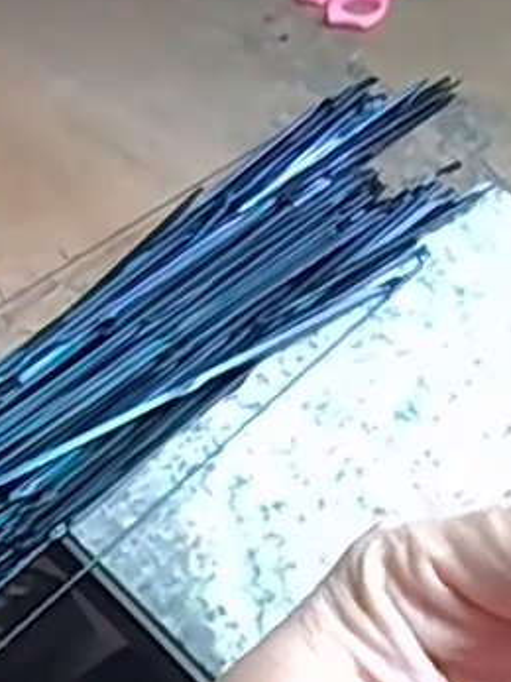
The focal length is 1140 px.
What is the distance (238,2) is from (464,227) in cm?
23.6

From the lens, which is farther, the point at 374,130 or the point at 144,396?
the point at 374,130

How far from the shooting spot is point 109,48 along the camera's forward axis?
0.652 metres

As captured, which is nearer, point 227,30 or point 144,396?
point 144,396

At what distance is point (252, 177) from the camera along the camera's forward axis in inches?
21.48

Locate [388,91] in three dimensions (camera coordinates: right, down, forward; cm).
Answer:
(7.1, -13.3, 60.3)

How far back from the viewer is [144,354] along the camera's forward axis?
47.5 cm

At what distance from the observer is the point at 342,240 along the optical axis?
0.515 metres

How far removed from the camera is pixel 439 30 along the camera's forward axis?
65.4cm

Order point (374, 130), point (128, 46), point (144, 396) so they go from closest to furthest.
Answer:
1. point (144, 396)
2. point (374, 130)
3. point (128, 46)

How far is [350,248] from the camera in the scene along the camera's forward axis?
51.3 centimetres

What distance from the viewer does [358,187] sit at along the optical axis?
21.45 inches

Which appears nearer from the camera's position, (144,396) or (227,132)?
(144,396)

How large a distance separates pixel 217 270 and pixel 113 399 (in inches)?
3.18

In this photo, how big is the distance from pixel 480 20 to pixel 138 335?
314 millimetres

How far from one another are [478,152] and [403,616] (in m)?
0.434

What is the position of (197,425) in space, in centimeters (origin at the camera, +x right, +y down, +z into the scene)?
(-2.3, 3.3, 46.0)

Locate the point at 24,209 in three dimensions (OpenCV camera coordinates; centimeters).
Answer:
(-11.6, -6.7, 57.2)

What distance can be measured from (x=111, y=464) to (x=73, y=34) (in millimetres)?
319

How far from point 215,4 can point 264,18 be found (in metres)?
0.032

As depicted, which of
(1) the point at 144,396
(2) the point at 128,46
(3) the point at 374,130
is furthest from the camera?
(2) the point at 128,46

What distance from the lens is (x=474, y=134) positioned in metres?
0.592

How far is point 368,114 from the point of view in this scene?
0.585 metres
